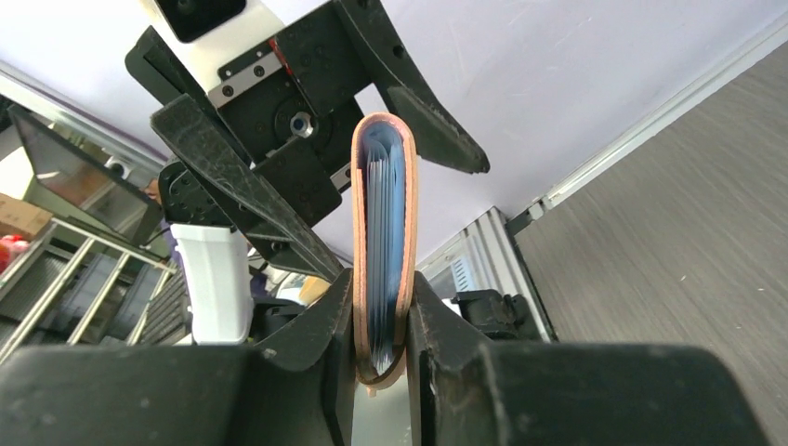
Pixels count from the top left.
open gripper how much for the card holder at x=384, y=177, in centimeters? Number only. 1.8
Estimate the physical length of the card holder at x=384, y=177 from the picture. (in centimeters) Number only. 8.8
